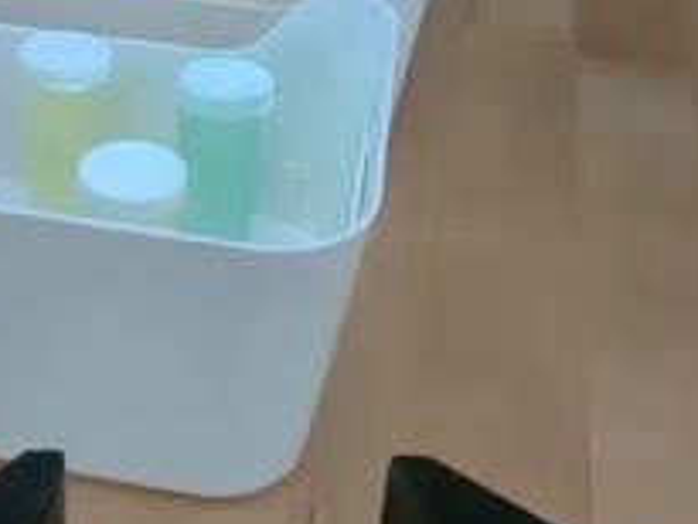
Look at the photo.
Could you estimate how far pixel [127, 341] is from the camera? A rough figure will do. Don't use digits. Two hundred thirty-one millimetres.
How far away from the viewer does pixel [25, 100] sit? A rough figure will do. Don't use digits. Three hundred twelve millimetres.
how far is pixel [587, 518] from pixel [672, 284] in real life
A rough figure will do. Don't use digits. One hundred thirteen millimetres.
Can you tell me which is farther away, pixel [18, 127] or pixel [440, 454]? Pixel [18, 127].
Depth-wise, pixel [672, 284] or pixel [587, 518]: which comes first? Pixel [587, 518].
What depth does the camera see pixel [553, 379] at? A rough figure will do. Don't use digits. Three hundred twenty-three millimetres.
